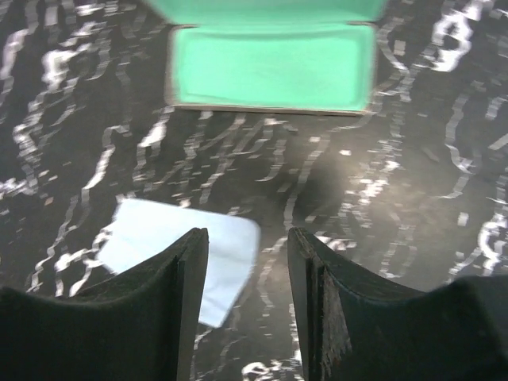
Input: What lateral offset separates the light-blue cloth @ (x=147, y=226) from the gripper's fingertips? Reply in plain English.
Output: Something like 9.2 centimeters to the left.
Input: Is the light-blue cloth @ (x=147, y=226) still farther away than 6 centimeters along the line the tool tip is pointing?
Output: Yes.
